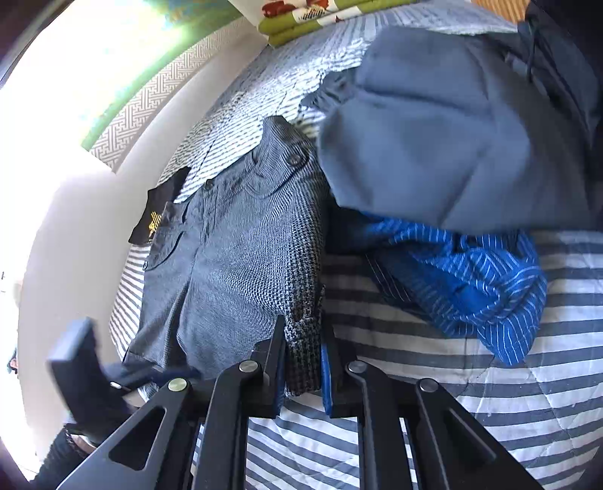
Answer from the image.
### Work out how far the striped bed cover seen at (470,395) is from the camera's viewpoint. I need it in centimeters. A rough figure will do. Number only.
10

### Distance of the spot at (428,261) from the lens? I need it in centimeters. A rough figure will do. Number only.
13

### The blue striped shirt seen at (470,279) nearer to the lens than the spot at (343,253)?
yes

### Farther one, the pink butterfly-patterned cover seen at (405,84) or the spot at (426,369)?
not in this picture

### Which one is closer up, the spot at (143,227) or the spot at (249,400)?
spot at (249,400)

